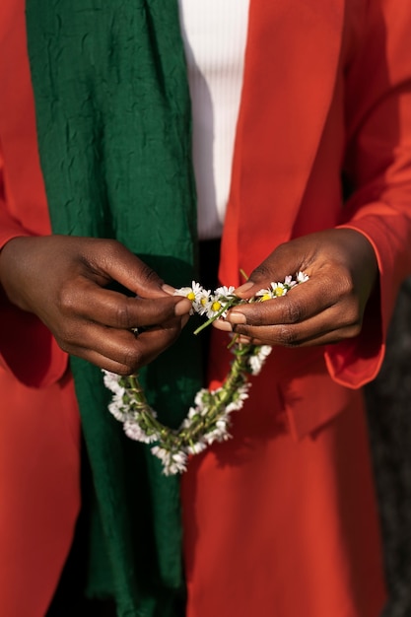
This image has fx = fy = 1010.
- What's the 3D distance the spot at pixel column 67, row 320 to the woven flower wreath located at column 206, row 400? In centimetres, please.
= 13.5
- Camera distance of the woven flower wreath? In centimetres, please.
= 75.4
- Which lies at the greater depth: the spot at pixel column 67, row 320 or the spot at pixel column 408, row 106?
= spot at pixel column 408, row 106
- Estimate the camera's range to the spot at pixel column 35, row 81. In centimetres, please.
= 69.7
- Does the gap between the lens and the spot at pixel column 193, row 363 exceed 150 centimetres? (yes/no)
= no
